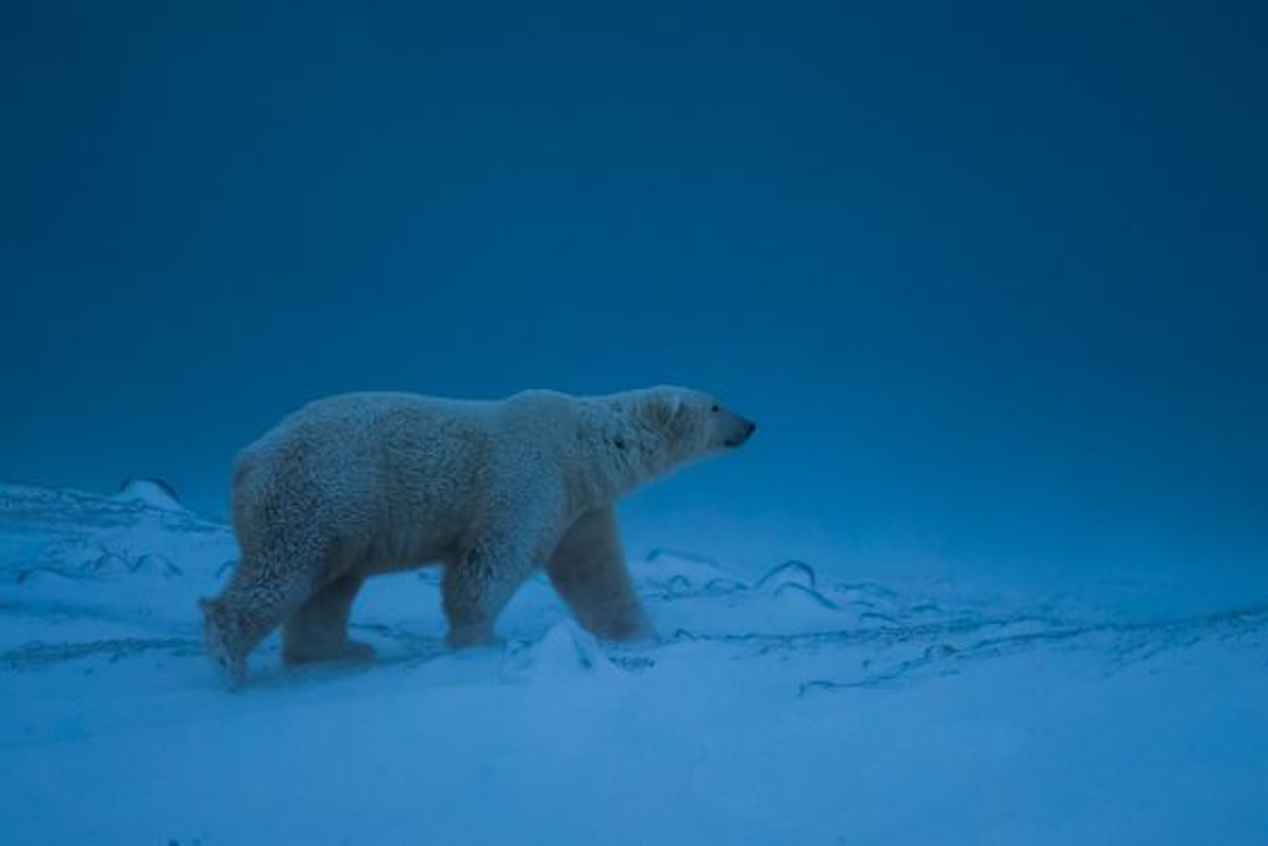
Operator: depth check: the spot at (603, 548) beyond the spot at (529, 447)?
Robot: yes
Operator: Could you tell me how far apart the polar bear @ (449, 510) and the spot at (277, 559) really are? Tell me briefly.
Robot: It comes to 2.2 feet.
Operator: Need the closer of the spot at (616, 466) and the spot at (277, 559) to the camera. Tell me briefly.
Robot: The spot at (277, 559) is closer.
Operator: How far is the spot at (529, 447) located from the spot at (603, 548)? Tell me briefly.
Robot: About 2.8 feet.
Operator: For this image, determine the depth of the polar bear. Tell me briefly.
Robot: 11.3 feet, roughly.
